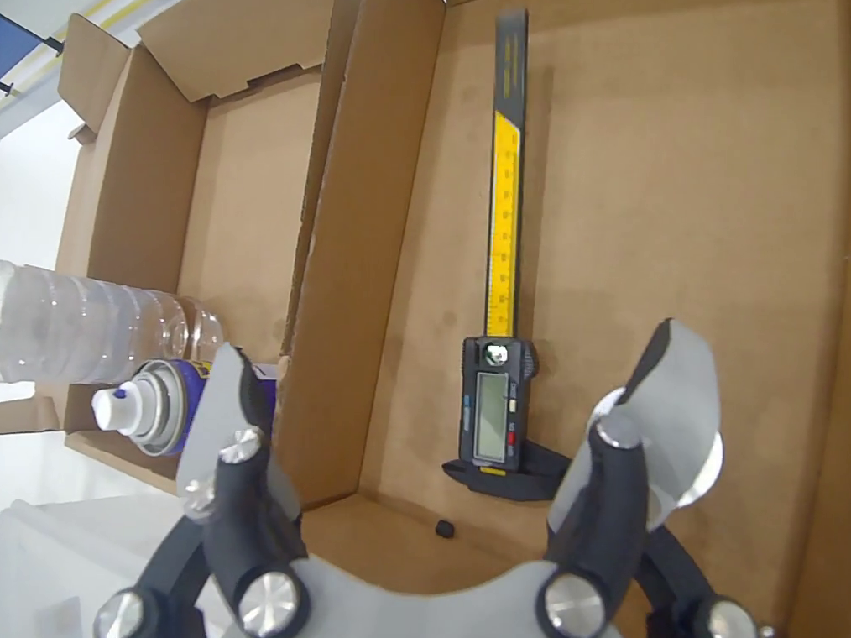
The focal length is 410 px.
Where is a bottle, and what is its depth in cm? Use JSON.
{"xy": [4, 322], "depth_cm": 18.3}
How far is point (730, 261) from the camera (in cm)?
16.1
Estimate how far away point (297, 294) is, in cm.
18.4
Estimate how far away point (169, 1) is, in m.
2.253
